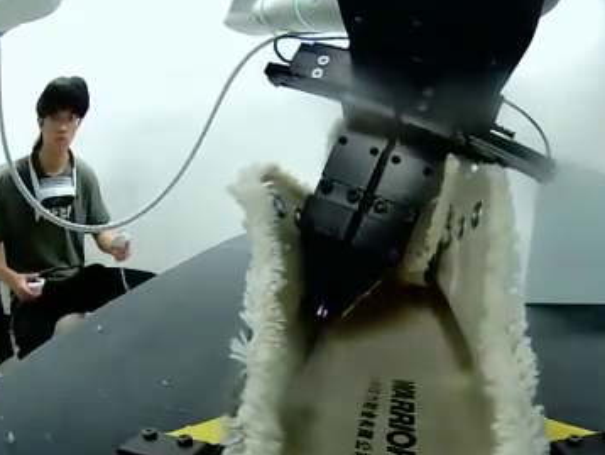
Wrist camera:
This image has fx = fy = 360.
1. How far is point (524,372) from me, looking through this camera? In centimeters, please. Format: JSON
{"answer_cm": 6.7}
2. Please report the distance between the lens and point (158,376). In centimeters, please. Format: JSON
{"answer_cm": 16.3}
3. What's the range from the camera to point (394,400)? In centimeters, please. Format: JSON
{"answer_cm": 11.2}
